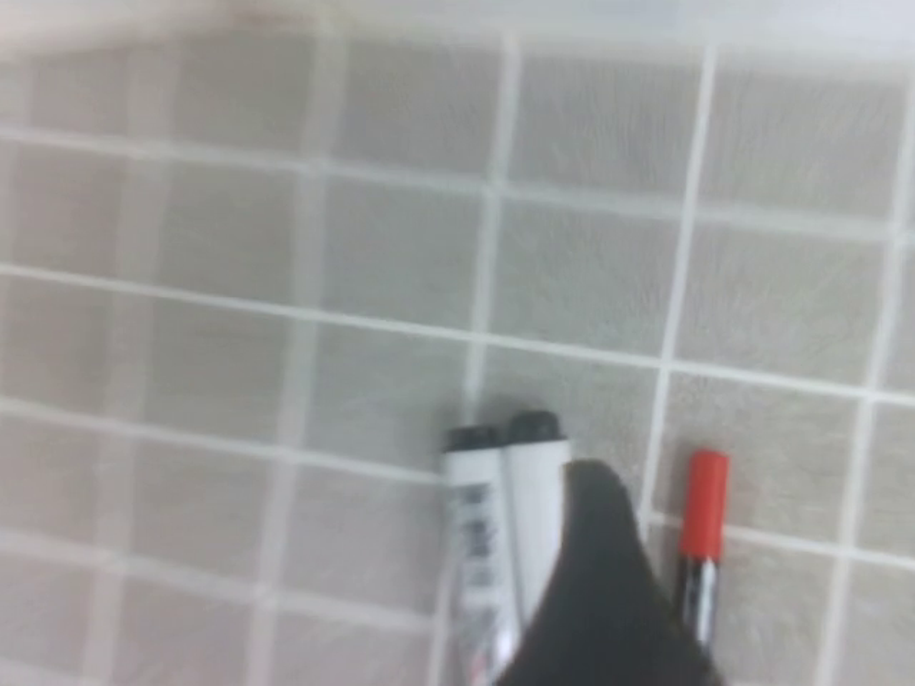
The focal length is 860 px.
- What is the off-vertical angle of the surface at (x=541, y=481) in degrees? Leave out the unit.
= 84
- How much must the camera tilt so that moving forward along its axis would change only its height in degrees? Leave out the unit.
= 10
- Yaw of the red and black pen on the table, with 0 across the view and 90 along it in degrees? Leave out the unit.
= 86
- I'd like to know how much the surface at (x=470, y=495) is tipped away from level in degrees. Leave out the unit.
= 50
